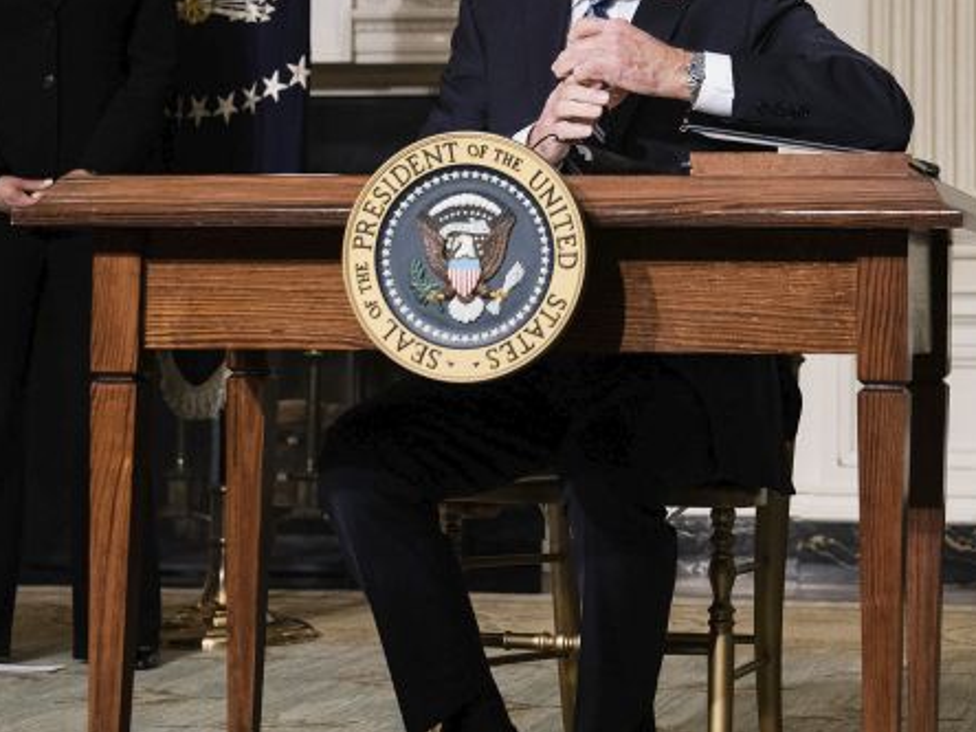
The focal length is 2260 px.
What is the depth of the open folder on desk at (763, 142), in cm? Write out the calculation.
Edges: (684, 131), (932, 160)
Actual size ≈ 27.9 cm
Size in pixels = sqrt((932 - 684)^2 + (160 - 131)^2) = 250 px
Distance from the camera = focal length * actual size / size in pixels = 2260 * 27.9 / 250 = 252.2 cm
